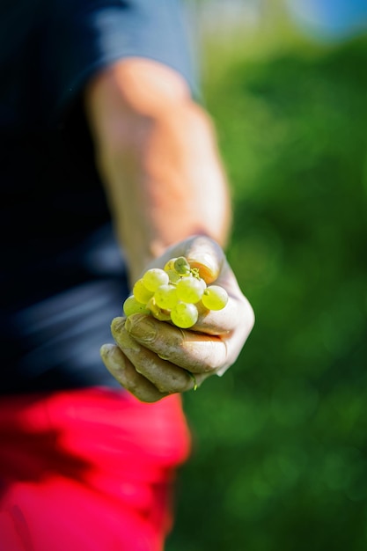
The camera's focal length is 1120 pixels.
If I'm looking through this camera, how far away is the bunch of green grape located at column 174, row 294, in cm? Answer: Estimated at 78.4 cm.
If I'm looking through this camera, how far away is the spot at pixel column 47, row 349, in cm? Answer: Estimated at 106.3 cm.
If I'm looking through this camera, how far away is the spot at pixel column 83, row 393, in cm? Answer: Estimated at 106.0 cm.
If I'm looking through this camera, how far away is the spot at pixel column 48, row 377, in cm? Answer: Estimated at 105.6 cm.
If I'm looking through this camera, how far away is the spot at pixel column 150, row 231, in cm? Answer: Estimated at 95.0 cm.
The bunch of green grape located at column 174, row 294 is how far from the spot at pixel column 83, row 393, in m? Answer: My estimate is 0.307 m.
